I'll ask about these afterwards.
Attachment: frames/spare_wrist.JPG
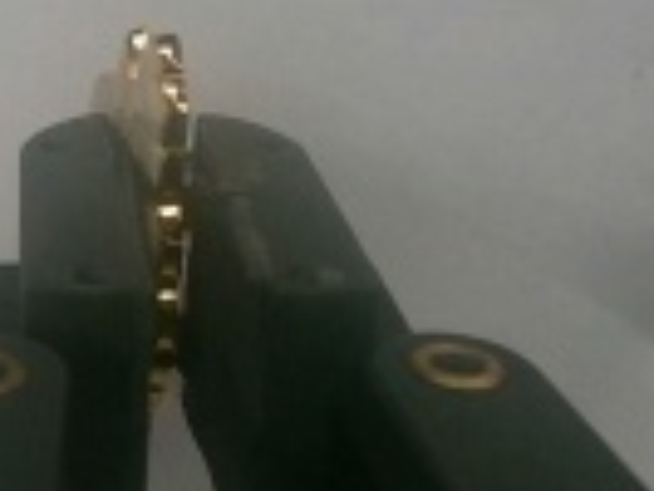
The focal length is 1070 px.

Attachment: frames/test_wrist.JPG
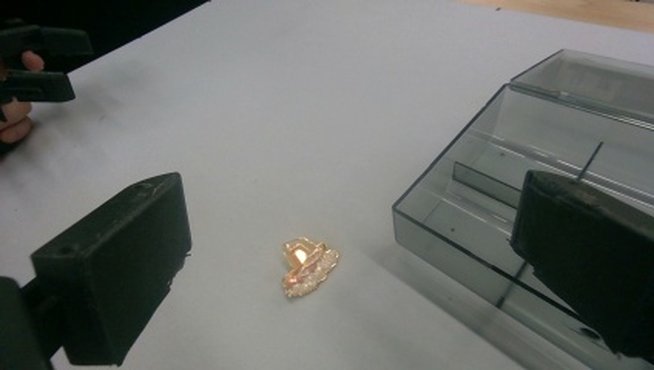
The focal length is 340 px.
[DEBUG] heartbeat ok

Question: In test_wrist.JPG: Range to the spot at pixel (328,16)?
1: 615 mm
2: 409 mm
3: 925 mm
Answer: 2

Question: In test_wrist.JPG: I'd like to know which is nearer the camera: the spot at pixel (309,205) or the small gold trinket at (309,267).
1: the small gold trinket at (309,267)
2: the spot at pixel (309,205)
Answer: 1

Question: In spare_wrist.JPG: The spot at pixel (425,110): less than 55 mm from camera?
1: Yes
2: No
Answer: 2

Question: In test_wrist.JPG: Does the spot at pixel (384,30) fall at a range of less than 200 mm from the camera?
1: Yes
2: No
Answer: 2

